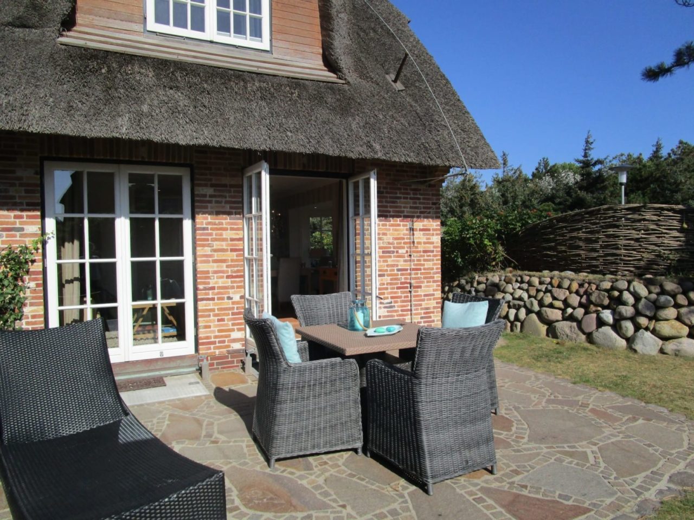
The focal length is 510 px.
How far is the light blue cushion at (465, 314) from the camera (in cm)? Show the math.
Edges: (442, 315), (487, 314)
True span: about 37.0 cm
Span in pixels = sqrt((487 - 442)^2 + (315 - 314)^2) = 45 px
Distance = focal length * true span / span in pixels = 510 * 37.0 / 45 = 419.3 cm
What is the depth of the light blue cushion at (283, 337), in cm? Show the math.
Edges: (269, 313), (297, 363)
True span: about 39.4 cm
Span in pixels = sqrt((297 - 269)^2 + (363 - 313)^2) = 57 px
Distance = focal length * true span / span in pixels = 510 * 39.4 / 57 = 352.5 cm
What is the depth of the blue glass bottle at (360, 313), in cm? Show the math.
Edges: (359, 299), (359, 331)
True span: about 25.9 cm
Span in pixels = 331 - 299 = 32 px
Distance = focal length * true span / span in pixels = 510 * 25.9 / 32 = 412.8 cm
